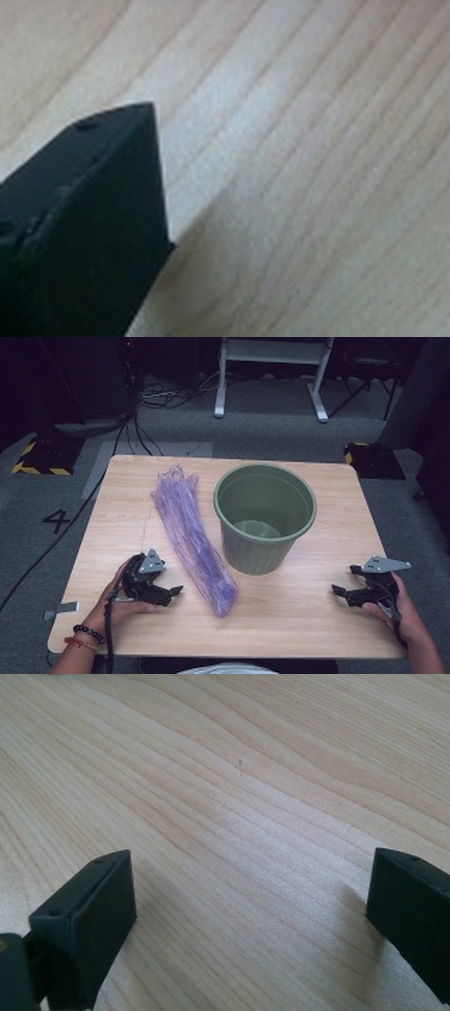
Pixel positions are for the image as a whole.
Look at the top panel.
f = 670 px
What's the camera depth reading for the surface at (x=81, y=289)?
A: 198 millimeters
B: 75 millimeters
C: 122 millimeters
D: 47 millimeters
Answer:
B
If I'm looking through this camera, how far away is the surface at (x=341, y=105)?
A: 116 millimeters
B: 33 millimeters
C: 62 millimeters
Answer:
A
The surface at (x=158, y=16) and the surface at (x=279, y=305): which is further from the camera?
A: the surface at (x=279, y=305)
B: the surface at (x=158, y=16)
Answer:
B
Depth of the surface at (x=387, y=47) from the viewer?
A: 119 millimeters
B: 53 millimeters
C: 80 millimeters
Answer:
A
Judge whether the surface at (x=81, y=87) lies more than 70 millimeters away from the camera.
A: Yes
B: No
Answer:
A
